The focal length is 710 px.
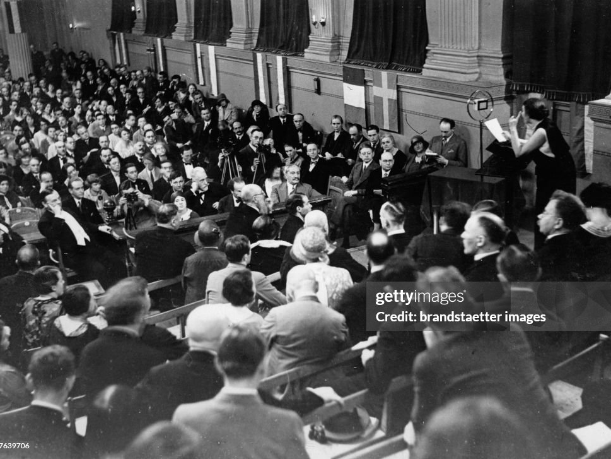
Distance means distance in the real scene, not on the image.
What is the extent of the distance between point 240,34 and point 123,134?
14.9 feet

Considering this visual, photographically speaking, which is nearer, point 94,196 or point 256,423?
point 256,423

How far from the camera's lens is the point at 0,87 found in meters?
13.9

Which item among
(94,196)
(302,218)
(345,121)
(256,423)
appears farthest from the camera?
(345,121)

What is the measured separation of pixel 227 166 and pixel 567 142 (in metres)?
3.99

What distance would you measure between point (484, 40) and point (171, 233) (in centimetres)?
439

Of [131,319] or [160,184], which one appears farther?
[160,184]

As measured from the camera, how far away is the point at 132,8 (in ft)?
52.8

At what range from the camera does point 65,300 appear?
400cm

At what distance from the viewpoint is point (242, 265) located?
4.50 meters

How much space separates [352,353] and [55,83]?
14.3 m

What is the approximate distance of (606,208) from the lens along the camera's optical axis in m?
4.33

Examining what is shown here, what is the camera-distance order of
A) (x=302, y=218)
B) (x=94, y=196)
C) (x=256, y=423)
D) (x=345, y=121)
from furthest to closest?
1. (x=345, y=121)
2. (x=94, y=196)
3. (x=302, y=218)
4. (x=256, y=423)

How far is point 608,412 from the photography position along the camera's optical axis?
3.93 meters

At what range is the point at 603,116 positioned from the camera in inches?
244

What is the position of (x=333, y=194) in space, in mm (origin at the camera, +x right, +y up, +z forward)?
(307, 375, 7665)

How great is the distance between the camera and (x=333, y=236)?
22.7 ft

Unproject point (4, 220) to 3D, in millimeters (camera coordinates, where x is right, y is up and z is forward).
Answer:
(-2594, 82, 6101)

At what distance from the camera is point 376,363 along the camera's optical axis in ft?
12.7

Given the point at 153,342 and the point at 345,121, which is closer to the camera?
the point at 153,342

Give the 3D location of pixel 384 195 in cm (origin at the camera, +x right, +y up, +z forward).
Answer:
(75, 32, 674)

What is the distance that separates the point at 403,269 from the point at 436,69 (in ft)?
15.7

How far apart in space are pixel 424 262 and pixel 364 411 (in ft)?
3.40
